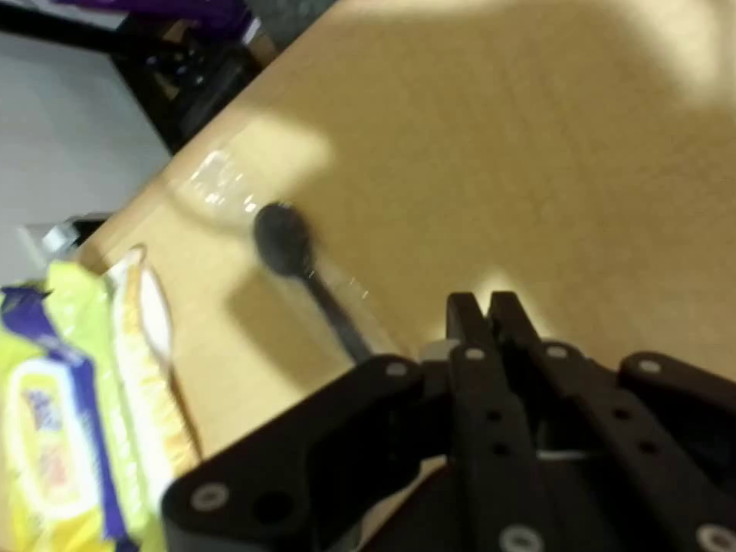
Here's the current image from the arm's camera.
Depth of the wrapped dark spoon near x=284, y=238 from the viewer in inches?
12.7
How far away does the spot at pixel x=438, y=101 sit from the point where this was shot in inches?
11.2
From where the camera sits, does the spot at pixel x=76, y=501 lie nearer than the spot at pixel x=390, y=215? (Y/N)
N
Who is nearer to the camera, the spot at pixel x=494, y=87 or the spot at pixel x=480, y=464?
spot at pixel x=480, y=464
What distance separates the spot at pixel x=197, y=76 from the camera in inches?
45.3
What's the z-distance of the spot at pixel x=1, y=494 from the camera in inches?
18.8
From the spot at pixel x=197, y=76, how far is the wrapped dark spoon near x=284, y=238 in inches?
37.8
